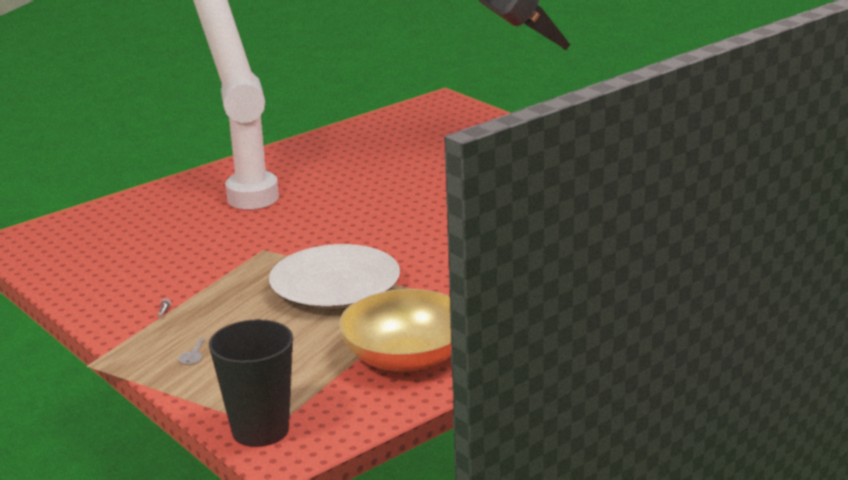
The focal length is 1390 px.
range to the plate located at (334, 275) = 5.9 ft
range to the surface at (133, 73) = 14.7 ft
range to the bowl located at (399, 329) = 5.5 ft
